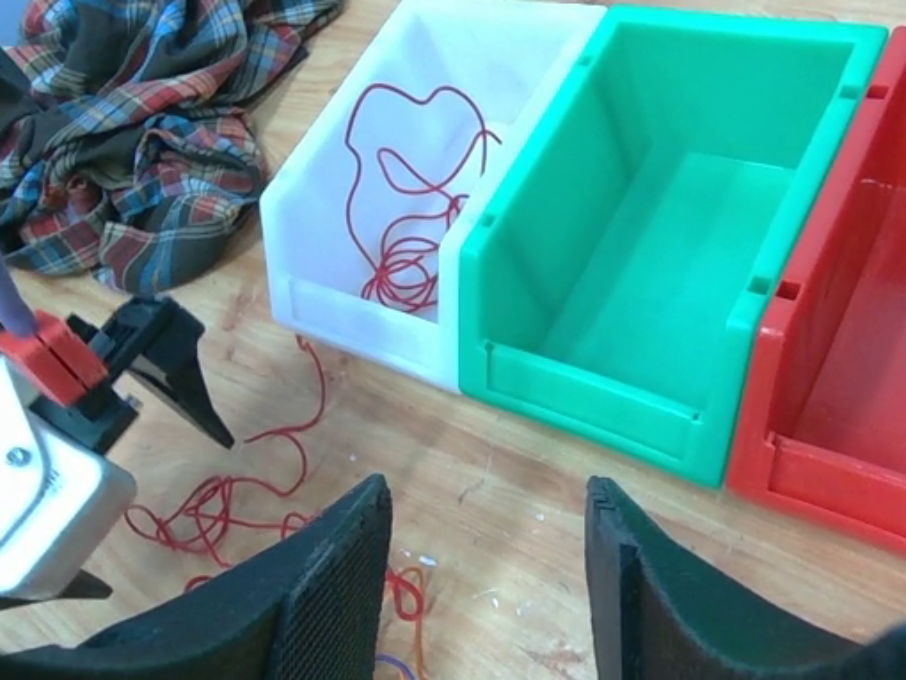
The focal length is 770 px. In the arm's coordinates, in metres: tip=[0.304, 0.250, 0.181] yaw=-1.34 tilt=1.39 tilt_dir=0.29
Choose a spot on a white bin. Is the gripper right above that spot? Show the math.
White bin: at (492, 47)
Going straight down, the gripper lands at: (644, 659)
Offset right in the image ~ -0.044 m
Offset up in the image ~ 0.291 m
Image right, in the arm's axes = (cos(yaw), sin(yaw)) = (cos(-1.34), sin(-1.34)) = (0.229, -0.973)
Image up, in the arm's axes = (-sin(yaw), cos(yaw)) = (0.973, 0.229)
Move = offset right * image right + offset up * image up = -0.044 * (0.229, -0.973) + 0.291 * (0.973, 0.229) = (0.273, 0.109) m
New position = tip + move = (0.304, 0.250) + (0.273, 0.109) = (0.577, 0.359) m
Length of the move = sqrt(0.273**2 + 0.109**2) = 0.294 m
Lined up (within 0.02 m)? 0.294 >= 0.02, so no
